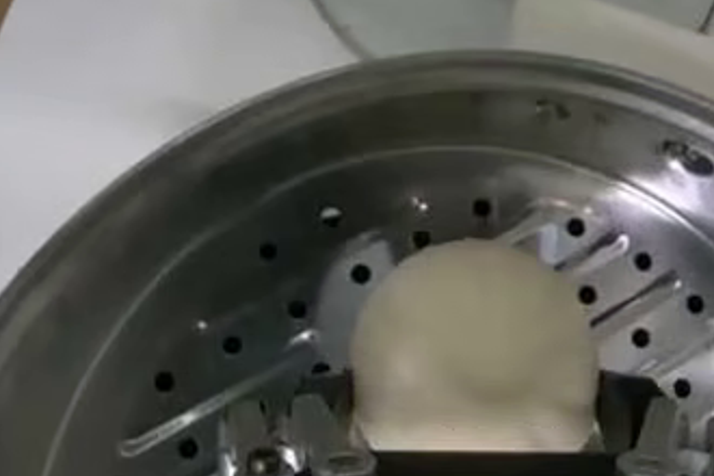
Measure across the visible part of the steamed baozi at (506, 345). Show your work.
Real size ~ 8.0 cm
Edge pixels: (351, 345), (596, 345)
Size in the image = 596 - 351 = 245 px
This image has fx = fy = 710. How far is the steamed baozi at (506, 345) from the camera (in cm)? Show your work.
Depth = focal length * real size / size in the image = 710 * 8.0 / 245 = 23.2 cm
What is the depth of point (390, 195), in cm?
25.5
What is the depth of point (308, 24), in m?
0.417
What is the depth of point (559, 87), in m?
0.198
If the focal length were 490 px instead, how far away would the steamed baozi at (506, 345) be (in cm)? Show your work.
Depth = focal length * real size / size in the image = 490 * 8.0 / 245 = 16.0 cm
